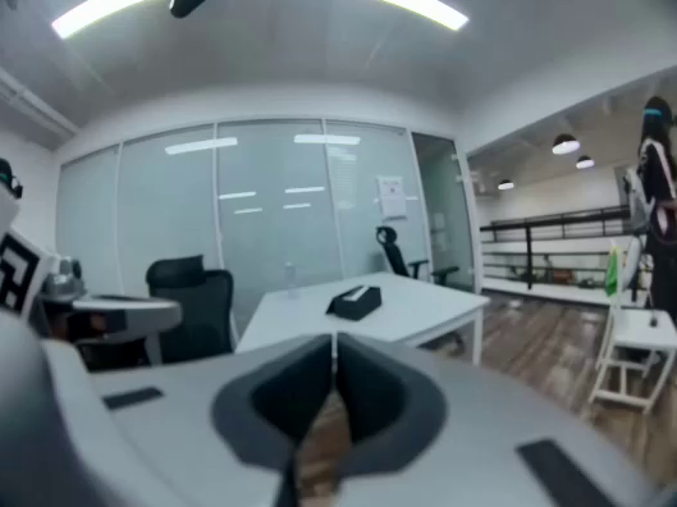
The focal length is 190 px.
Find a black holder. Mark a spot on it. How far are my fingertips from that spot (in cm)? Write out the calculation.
Where the fingertips would meet: at (322, 331), depth: about 10.7 cm
Black holder: at (342, 306), depth: about 78.4 cm
Ahead = object depth - fingertip depth = 78.4 - 10.7 = 67.7 cm
Right of the fingertips: about 3.9 cm
Down from the fingertips: about 22.1 cm
Total distance = sqrt(ahead^2 + right^2 + down^2) = sqrt(67.7^2 + 3.9^2 + 22.1^2) = 71.3 cm
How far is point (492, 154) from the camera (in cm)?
311.8
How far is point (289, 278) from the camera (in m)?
1.178
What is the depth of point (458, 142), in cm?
241.2
